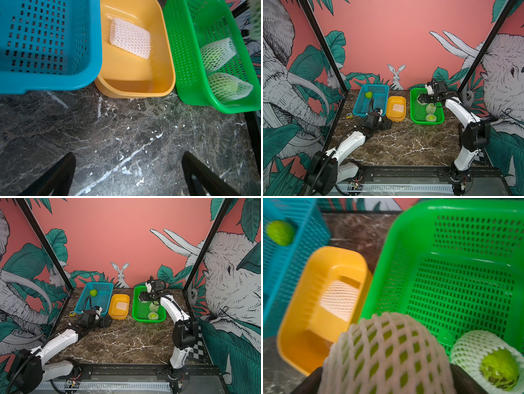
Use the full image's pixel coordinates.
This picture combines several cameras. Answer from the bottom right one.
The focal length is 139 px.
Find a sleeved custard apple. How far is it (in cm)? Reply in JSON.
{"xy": [382, 339], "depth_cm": 7.1}
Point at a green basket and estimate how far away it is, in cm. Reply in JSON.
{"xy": [489, 205], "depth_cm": 19.3}
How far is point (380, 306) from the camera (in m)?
0.235
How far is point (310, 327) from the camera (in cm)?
35.7
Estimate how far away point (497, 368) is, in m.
0.164
